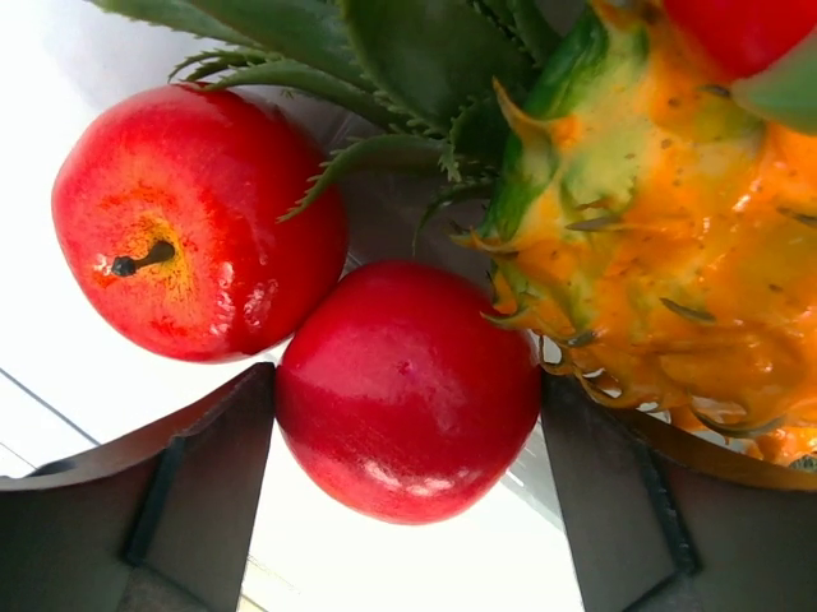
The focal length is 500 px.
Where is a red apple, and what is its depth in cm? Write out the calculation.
Pixel: (192, 242)
Edge pixels: (91, 126), (306, 317)
Size in the image = √((306 - 91)² + (317 - 126)²) = 288 px
Real size ≈ 7.0 cm
Distance from the camera = focal length · real size / size in the image = 500 · 7.0 / 288 = 12.2 cm
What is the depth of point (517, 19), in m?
0.091
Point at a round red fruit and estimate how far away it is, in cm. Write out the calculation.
Pixel: (409, 389)
Edge pixels: (314, 310), (498, 477)
Size in the image = √((498 - 314)² + (477 - 310)²) = 248 px
Real size ≈ 6.8 cm
Distance from the camera = focal length · real size / size in the image = 500 · 6.8 / 248 = 13.7 cm
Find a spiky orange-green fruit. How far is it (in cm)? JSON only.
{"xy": [664, 255], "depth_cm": 7.6}
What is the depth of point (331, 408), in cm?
13.0
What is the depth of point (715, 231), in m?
0.071
